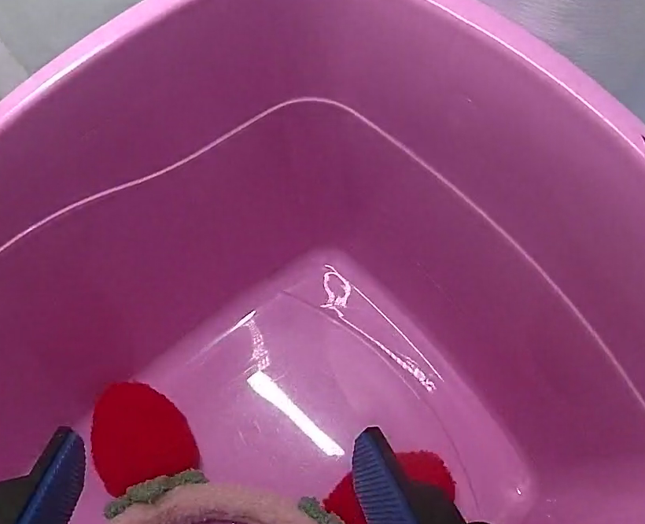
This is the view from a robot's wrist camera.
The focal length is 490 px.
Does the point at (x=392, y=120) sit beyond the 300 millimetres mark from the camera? No.
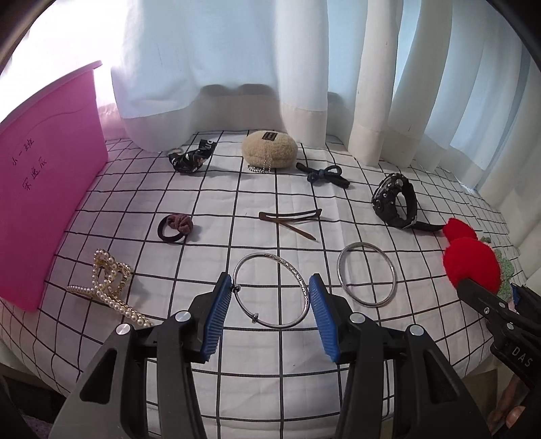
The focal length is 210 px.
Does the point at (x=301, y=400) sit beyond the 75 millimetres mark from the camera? Yes.
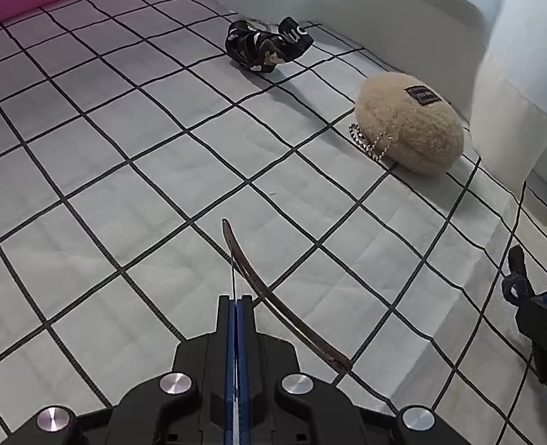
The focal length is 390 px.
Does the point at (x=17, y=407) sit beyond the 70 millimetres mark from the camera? Yes.
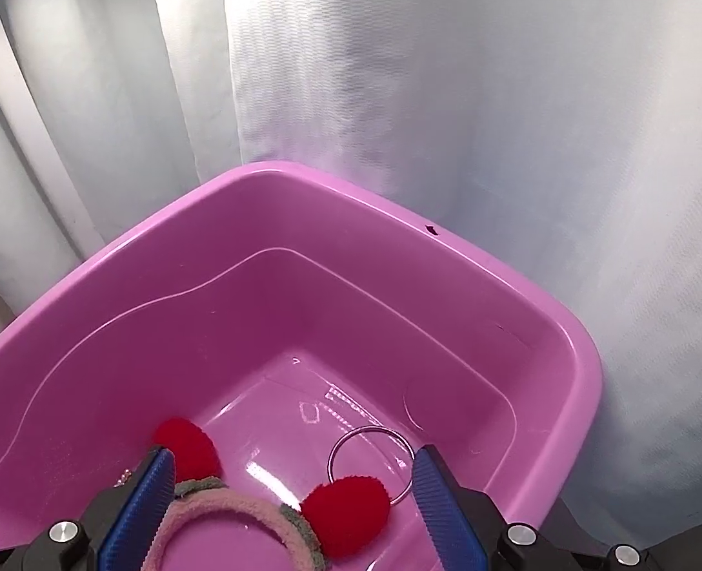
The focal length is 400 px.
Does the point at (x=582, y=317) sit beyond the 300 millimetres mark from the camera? No.
